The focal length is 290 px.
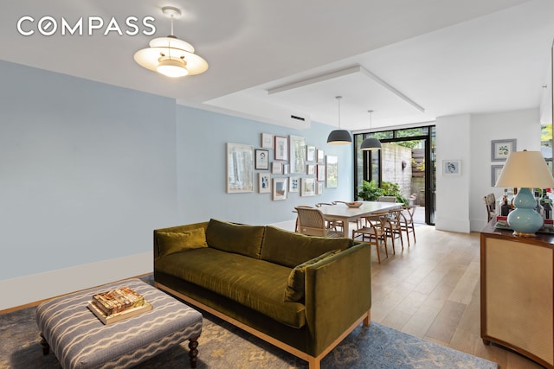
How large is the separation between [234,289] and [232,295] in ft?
0.15

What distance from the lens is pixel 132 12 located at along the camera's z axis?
6.85 ft

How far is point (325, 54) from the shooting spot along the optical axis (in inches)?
110

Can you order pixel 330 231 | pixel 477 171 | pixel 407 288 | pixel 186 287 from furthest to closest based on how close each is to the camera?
1. pixel 477 171
2. pixel 330 231
3. pixel 407 288
4. pixel 186 287

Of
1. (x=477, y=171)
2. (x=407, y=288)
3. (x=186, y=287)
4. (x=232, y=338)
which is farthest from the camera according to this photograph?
(x=477, y=171)

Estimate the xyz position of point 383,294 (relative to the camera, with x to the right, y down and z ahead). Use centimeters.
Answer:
(117, 122, 317)

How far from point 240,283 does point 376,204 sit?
13.5 ft

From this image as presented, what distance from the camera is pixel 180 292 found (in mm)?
2885

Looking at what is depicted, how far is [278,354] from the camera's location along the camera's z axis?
2109 millimetres

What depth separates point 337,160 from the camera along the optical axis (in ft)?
26.3

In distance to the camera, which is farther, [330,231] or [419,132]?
[419,132]

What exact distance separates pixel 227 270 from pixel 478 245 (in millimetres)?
4954

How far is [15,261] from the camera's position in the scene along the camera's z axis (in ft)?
9.93

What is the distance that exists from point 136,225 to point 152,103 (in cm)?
175

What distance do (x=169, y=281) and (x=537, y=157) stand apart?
11.1ft

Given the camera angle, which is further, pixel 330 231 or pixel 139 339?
pixel 330 231

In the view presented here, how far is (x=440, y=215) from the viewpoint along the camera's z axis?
6.80 meters

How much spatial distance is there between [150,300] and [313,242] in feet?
4.51

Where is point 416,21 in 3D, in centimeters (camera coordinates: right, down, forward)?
(106, -124, 216)

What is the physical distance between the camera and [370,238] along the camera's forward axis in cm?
500

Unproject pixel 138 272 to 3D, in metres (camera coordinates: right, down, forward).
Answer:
(-1.89, 1.21, 3.92)

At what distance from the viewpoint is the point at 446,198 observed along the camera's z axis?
6.72m

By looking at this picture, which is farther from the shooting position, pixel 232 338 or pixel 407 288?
pixel 407 288
